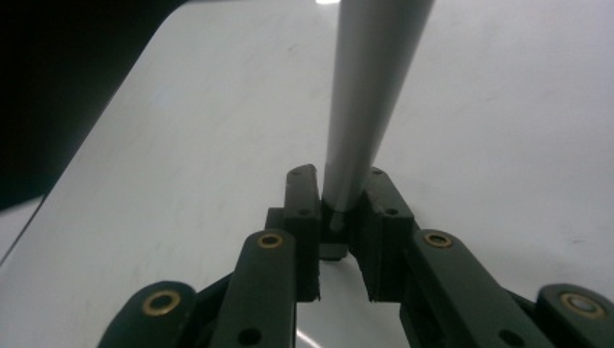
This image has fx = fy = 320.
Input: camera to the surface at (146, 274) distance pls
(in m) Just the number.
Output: 0.163
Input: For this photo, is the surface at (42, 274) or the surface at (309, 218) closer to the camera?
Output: surface at (309, 218)
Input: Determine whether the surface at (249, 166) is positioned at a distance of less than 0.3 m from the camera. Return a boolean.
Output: True
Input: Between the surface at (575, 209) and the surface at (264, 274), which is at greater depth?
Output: surface at (575, 209)
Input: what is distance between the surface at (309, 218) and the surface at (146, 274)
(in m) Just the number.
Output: 0.127
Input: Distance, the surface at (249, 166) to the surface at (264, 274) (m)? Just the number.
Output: 0.104
